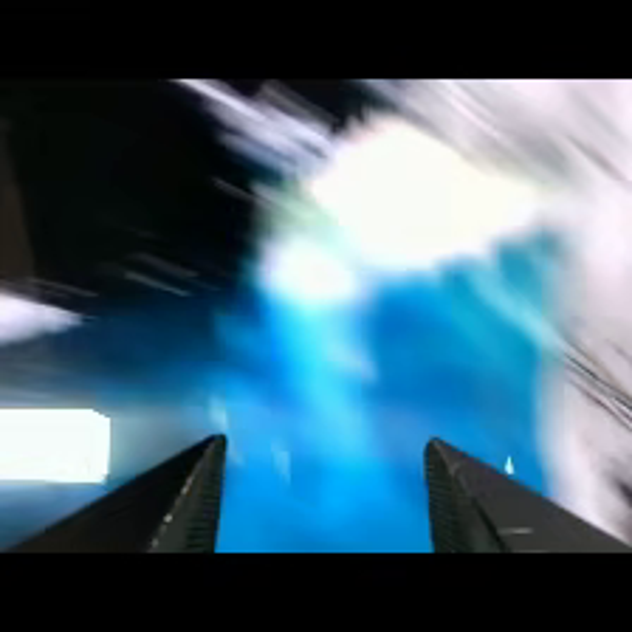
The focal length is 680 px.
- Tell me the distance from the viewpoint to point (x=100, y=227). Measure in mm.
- Around 363 millimetres
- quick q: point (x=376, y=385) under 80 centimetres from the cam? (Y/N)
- Y
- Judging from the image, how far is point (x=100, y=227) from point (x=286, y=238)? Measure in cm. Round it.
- Around 10 centimetres
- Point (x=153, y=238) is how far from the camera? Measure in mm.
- Around 365 millimetres
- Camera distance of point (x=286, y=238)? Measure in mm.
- Around 371 millimetres
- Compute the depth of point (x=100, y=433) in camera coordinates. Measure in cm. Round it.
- Around 37 centimetres
